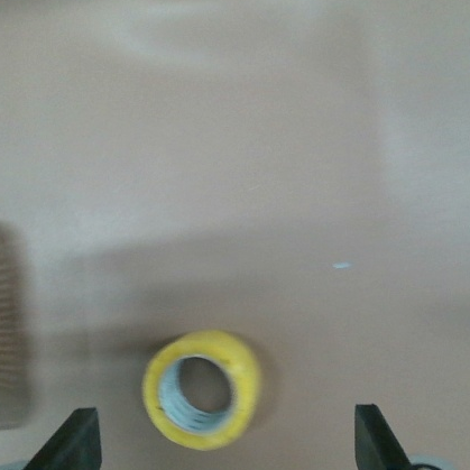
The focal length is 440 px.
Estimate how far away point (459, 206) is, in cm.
42.1
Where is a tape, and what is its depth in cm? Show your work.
Pixel: (190, 426)
Opposite edges: (201, 331), (201, 449)
Size in the image = 449 - 331 = 118 px
Actual size ≈ 11.4 cm
Distance = focal length * actual size / size in the image = 440 * 11.4 / 118 = 42.5 cm
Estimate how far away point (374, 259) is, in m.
0.44
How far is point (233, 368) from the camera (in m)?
0.42
